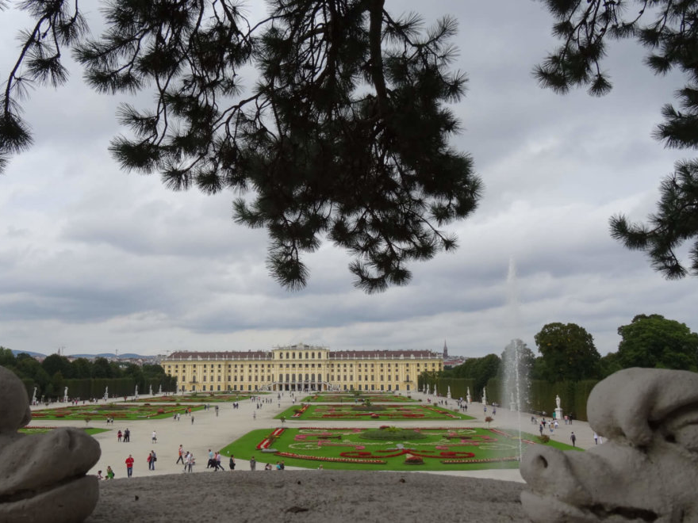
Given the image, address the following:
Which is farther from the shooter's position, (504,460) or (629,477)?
(504,460)

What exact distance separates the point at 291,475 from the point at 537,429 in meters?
25.9

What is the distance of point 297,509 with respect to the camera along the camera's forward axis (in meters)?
3.98

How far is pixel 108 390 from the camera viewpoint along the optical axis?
60.2 m

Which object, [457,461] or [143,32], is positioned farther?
[457,461]

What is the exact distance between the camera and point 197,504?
4.15 metres

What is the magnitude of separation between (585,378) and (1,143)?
1527 inches

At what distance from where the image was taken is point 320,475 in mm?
5665

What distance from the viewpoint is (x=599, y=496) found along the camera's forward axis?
8.91 ft

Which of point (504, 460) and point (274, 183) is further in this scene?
point (504, 460)

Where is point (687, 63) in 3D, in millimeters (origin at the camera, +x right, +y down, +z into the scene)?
(3526, -2070, 6323)

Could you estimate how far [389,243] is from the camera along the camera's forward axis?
20.5 ft

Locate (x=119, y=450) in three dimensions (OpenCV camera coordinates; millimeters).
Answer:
(-8356, 6874, 20965)

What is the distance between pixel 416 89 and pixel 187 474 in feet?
14.3

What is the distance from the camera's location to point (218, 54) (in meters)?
5.04

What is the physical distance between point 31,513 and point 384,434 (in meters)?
22.2

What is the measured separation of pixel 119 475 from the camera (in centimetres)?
1649

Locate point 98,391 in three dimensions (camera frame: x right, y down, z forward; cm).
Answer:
(-2518, 1311, 5787)

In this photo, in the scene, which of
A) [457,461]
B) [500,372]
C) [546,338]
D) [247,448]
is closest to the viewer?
[457,461]

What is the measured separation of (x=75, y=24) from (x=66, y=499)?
11.3 feet

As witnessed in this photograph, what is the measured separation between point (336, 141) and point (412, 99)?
1263 millimetres

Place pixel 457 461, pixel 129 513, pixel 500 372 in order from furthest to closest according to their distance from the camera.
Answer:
pixel 500 372 > pixel 457 461 > pixel 129 513

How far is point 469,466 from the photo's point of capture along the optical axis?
17436 mm
